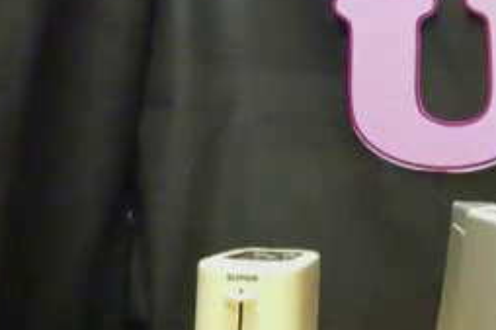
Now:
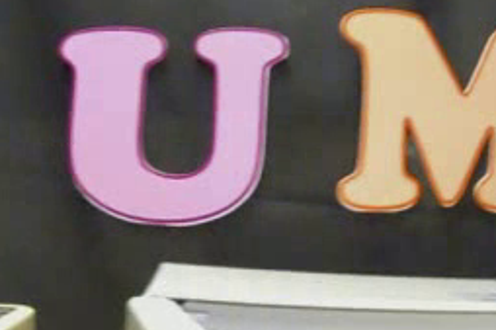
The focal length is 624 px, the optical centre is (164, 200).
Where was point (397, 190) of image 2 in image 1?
out of view
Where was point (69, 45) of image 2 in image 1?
[343, 2]
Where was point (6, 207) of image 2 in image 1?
[287, 157]
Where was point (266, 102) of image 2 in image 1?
out of view
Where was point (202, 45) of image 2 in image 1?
out of view
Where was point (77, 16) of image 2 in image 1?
out of view
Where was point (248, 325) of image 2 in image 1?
out of view
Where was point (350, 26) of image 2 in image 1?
out of view
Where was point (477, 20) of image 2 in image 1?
out of view
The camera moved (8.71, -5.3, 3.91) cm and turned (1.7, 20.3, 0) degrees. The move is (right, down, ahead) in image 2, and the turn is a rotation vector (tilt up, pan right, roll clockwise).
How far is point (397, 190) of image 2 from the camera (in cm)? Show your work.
Same point in image 1: out of view, so can't triangulate
Depth: about 77.6 cm
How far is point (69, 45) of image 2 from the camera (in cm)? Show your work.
Same point in image 1: (343, 2)
Lens distortion: too large to triangulate
Depth: about 85.0 cm
